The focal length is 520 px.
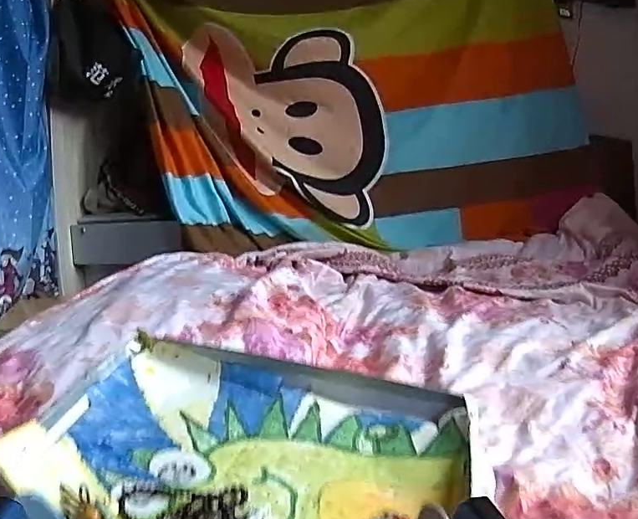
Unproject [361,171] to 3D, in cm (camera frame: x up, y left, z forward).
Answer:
(29.2, -14.4, 168.3)

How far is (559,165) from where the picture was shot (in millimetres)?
1592

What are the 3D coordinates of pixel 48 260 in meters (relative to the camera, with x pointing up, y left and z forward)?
(0.019, 0.771, 1.339)

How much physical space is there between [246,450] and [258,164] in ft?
4.184

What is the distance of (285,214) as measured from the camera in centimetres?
155.0

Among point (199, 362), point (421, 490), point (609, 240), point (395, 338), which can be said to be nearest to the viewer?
point (421, 490)

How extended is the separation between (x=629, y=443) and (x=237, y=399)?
1.426 ft

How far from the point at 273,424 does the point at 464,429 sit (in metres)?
0.174

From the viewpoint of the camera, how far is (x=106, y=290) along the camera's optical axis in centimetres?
82.0

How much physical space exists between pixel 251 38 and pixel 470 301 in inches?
43.21

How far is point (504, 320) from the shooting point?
94.4 cm

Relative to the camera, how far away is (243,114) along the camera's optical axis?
1.632 metres

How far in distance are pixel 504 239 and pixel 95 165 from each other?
1.333m

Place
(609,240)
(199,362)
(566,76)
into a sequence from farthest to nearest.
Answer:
(566,76)
(609,240)
(199,362)

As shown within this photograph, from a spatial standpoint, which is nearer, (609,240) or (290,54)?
(609,240)

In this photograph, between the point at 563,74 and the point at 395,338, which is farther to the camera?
the point at 563,74

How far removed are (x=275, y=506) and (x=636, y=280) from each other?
1.213 meters

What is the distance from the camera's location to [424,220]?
1.688 meters

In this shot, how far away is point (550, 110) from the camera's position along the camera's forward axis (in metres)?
1.589

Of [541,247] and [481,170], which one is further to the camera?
[481,170]

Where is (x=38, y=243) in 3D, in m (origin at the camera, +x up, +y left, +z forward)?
(0.067, 0.743, 1.233)

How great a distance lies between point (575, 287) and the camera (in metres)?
1.162

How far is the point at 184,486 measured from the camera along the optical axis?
14.46 inches
